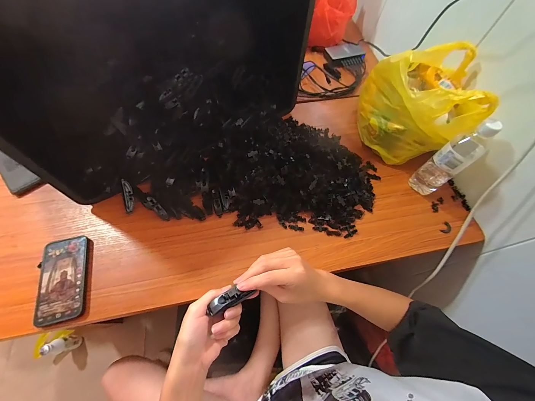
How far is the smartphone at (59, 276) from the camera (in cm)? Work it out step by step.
Edge pixels: (68, 238), (57, 323)
Actual size parallel to the image plane: about 16.9 cm
Size in pixels = sqrt((68 - 57)^2 + (323 - 238)^2) = 86 px
Focal length: about 240 px
Depth = focal length * actual size / size in pixels = 240 * 16.9 / 86 = 47.2 cm
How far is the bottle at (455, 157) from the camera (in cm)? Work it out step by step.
Edge pixels: (412, 188), (500, 122)
Actual size parallel to the image plane: about 23.5 cm
Size in pixels = sqrt((500 - 412)^2 + (188 - 122)^2) = 110 px
Depth = focal length * actual size / size in pixels = 240 * 23.5 / 110 = 51.3 cm
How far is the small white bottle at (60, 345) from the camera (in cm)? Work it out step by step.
Edge pixels: (38, 352), (82, 338)
Actual size parallel to the image plane: about 17.1 cm
Size in pixels = sqrt((82 - 38)^2 + (352 - 338)^2) = 46 px
Depth = focal length * actual size / size in pixels = 240 * 17.1 / 46 = 89.2 cm
